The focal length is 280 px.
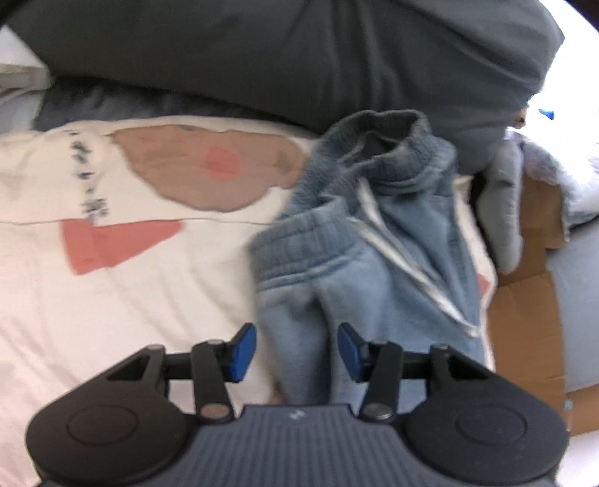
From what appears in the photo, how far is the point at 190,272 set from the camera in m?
0.183

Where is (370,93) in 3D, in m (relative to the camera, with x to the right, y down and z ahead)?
(0.081, -0.187, 0.261)

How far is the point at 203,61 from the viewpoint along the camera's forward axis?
175mm

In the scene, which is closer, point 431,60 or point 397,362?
point 397,362

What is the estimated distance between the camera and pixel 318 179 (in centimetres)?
28.5

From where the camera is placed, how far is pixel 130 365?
0.077 metres

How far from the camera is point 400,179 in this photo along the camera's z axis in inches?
10.70

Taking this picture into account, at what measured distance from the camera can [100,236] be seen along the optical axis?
14.6 centimetres

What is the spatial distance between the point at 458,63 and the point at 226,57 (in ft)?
0.952

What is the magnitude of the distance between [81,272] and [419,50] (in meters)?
0.375

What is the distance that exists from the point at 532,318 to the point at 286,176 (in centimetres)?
76.0

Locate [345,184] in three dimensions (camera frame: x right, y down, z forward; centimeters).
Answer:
(4.7, -7.6, 27.1)

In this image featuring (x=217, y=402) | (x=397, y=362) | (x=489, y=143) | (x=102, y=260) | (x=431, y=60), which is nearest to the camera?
(x=217, y=402)

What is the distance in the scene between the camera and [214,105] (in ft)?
0.789

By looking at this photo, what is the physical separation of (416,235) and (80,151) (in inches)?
12.85

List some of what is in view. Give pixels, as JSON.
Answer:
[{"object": "jeans", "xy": [359, 240]}]

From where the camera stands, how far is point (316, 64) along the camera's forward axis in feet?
0.691

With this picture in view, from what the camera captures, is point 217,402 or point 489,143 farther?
point 489,143
